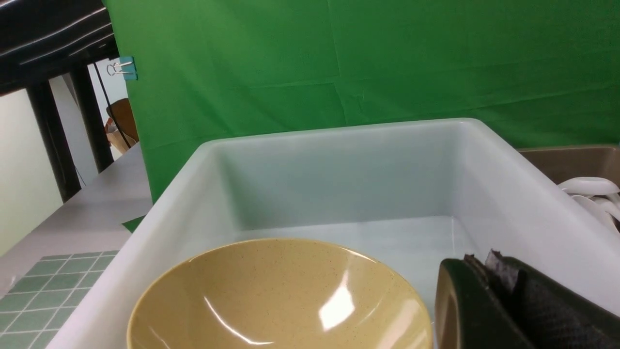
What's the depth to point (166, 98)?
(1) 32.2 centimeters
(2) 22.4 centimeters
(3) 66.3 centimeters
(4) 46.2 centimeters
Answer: 3
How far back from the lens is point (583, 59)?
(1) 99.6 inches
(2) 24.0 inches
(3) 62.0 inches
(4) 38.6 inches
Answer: 2
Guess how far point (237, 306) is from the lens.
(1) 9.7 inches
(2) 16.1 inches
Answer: 2
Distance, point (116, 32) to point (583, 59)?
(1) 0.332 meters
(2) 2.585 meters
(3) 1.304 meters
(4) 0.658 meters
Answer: 4
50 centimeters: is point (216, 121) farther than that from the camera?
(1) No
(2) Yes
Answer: 2
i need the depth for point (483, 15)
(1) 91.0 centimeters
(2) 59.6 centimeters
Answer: 2
